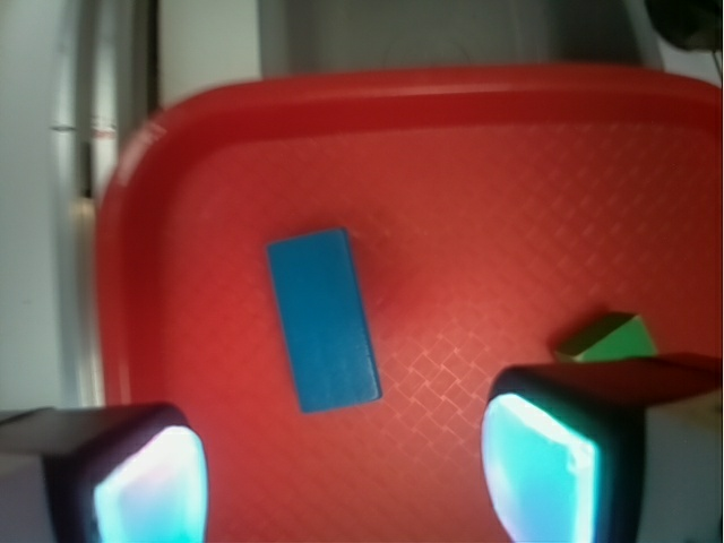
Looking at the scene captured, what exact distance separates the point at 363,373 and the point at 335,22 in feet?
0.47

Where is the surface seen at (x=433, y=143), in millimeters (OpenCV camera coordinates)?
(36, -54, 150)

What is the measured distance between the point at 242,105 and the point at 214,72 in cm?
2.8

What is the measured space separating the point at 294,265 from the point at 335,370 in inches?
1.58

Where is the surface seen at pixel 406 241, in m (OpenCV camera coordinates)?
(0.025, -0.014, 0.148)

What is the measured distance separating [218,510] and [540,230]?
17.1 cm

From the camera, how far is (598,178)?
0.15 meters

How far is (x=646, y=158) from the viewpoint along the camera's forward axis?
15.0 cm

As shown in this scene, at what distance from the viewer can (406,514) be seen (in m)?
0.14

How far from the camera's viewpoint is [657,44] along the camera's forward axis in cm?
15.4

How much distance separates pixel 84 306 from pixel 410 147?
140mm

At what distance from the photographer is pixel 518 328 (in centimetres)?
14.7

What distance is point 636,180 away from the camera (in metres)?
0.15

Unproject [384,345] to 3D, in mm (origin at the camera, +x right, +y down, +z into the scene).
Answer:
(16, 27, 147)

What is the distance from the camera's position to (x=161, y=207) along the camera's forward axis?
14.2cm

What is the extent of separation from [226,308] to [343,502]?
0.293ft

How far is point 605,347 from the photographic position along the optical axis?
0.13 m

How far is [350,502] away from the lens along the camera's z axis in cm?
14.4
